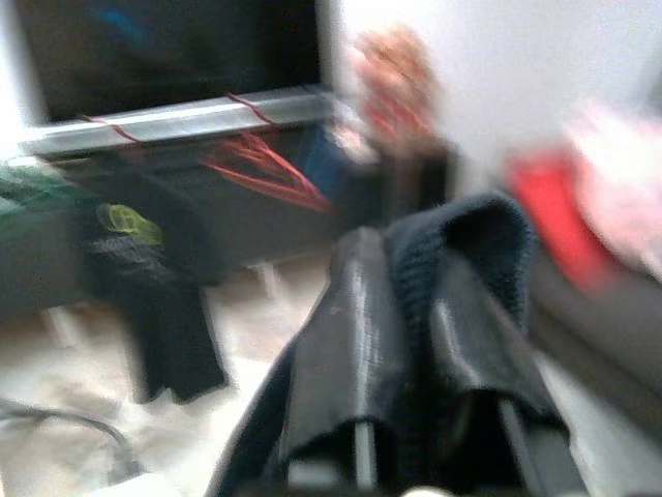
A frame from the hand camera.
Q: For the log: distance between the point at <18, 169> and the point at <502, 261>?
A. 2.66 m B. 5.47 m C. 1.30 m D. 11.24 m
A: C
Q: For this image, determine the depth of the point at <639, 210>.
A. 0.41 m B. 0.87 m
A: B
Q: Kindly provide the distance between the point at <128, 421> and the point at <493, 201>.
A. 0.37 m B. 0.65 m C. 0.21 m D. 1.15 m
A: D
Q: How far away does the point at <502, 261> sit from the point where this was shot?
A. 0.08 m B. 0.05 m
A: A
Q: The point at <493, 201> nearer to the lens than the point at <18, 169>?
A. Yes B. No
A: A
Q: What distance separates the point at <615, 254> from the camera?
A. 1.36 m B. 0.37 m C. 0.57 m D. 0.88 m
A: D
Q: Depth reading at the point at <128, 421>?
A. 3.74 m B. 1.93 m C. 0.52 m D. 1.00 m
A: D
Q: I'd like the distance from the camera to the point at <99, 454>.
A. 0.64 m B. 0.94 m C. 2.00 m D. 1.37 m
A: B
